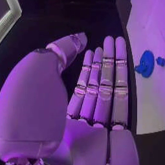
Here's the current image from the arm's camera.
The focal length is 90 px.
Q1. Guess how far the surface at (x=123, y=10) is from the lens. Answer in mm. Digits only.
A1. 412

Q2. Guess how far the surface at (x=13, y=44) is from the lens. Answer in mm. Digits only.
A2. 967

Q3. Guess how far the surface at (x=136, y=90) is from the lens. Answer in mm. Digits only.
A3. 279

Q4. Guess how far the surface at (x=48, y=26) is from the lens. Answer in mm. Digits only.
A4. 985

Q5. Guess how far the surface at (x=6, y=41) is from the lens. Answer in mm. Digits only.
A5. 997

